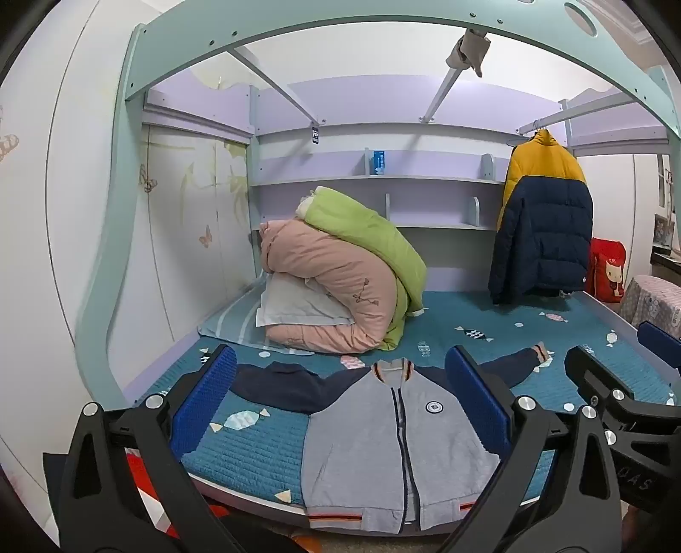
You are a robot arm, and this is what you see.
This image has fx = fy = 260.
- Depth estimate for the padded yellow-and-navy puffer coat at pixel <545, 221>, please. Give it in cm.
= 90.7
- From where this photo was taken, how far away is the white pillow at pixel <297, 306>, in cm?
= 91.8
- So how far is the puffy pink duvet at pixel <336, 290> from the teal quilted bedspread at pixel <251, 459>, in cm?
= 59.8
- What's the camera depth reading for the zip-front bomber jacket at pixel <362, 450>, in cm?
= 50.8
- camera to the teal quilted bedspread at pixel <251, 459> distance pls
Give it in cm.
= 47.1
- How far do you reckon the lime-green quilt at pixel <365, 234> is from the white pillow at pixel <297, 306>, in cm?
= 36.0
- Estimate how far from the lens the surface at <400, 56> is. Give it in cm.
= 106.2
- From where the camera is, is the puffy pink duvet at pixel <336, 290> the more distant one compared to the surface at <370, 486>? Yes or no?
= yes
